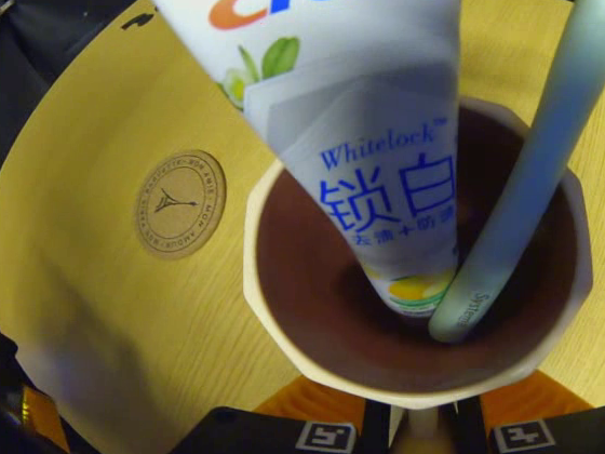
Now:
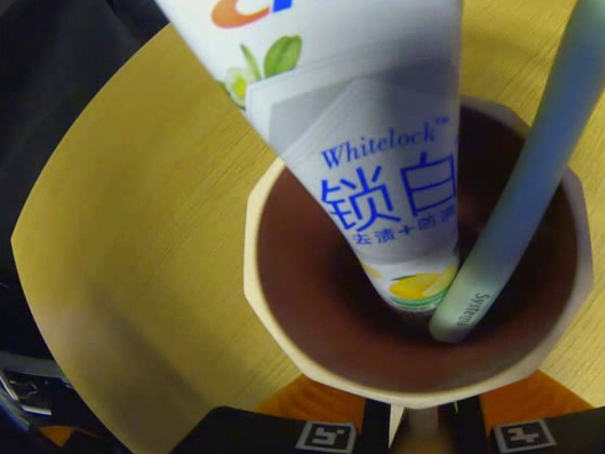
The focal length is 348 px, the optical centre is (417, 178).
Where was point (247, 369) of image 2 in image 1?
hidden
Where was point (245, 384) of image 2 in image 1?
hidden
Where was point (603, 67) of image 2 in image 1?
on the gripper
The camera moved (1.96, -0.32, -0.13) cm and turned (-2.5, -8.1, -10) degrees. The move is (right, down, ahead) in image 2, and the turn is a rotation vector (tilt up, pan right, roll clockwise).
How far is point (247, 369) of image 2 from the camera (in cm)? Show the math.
In image 1: hidden, so can't triangulate
Depth by eye ~ 17.6 cm
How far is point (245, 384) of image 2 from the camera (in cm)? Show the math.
In image 1: hidden, so can't triangulate
Depth by eye ~ 17.1 cm
